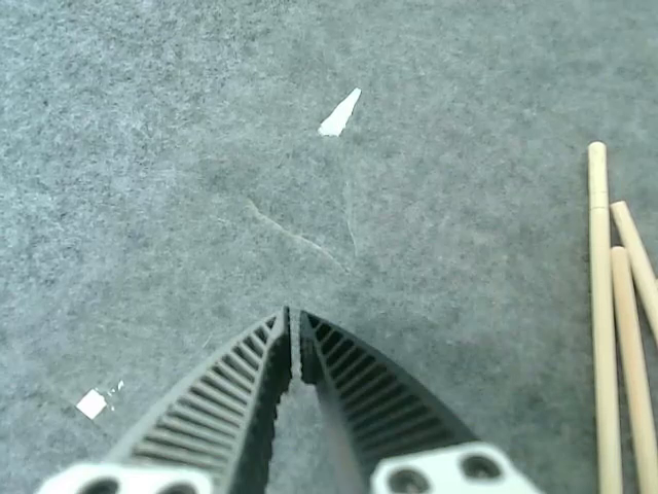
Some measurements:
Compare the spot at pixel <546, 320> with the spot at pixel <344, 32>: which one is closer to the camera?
Should be the spot at pixel <546, 320>.
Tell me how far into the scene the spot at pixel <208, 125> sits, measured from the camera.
7.1 inches, roughly.
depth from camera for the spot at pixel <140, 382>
I'd estimate 6.0 inches.
